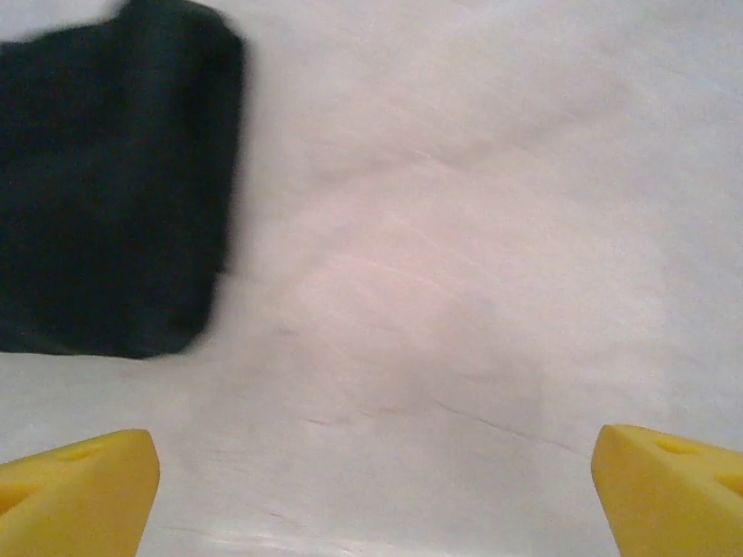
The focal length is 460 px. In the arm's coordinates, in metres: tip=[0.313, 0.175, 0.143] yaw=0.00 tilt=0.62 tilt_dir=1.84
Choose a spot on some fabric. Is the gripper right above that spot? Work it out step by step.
Fabric: pixel (120, 109)
Spot straight below the gripper: (422, 388)
Gap right in the image: about -0.143 m
Gap up in the image: about 0.138 m
Image right, in the arm's axes = (cos(yaw), sin(yaw)) = (cos(0.00), sin(0.00)) = (1.000, 0.000)
Image up, in the arm's axes = (-sin(yaw), cos(yaw)) = (0.000, 1.000)
Move = gap right * image right + gap up * image up = -0.143 * (1.000, 0.000) + 0.138 * (0.000, 1.000) = (-0.143, 0.138) m
Goal = tip + move = (0.313, 0.175) + (-0.143, 0.138) = (0.170, 0.313) m
Distance to move = sqrt((-0.143)^2 + 0.138^2) = 0.199 m
Lined up (within 0.02 m)? 0.199 >= 0.02, so no
